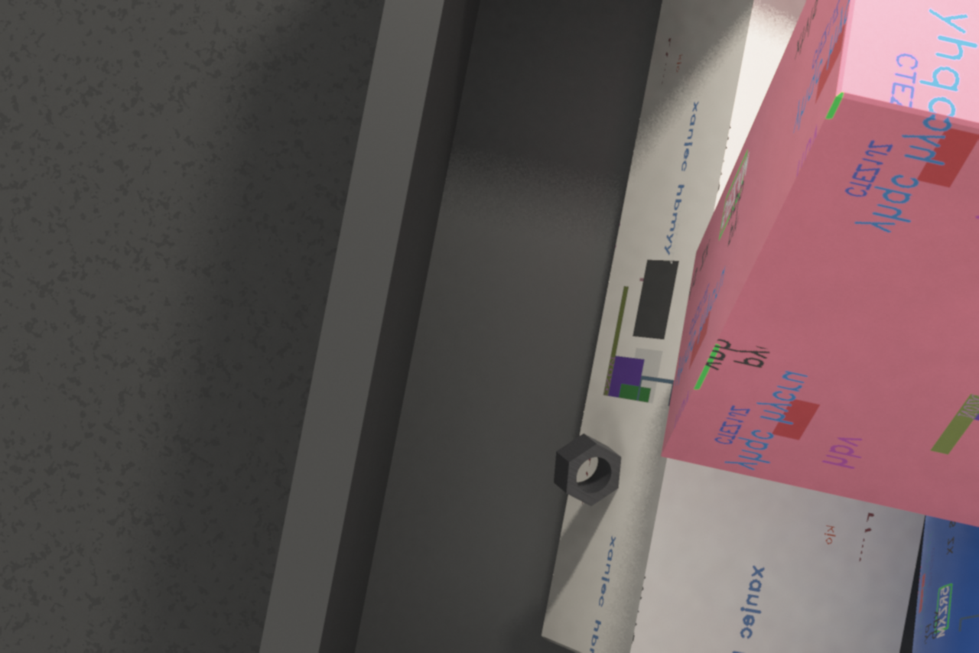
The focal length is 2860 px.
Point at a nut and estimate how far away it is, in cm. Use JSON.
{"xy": [598, 479], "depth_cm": 79.1}
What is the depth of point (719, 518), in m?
0.77
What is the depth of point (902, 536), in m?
0.78
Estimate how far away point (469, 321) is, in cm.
85.3
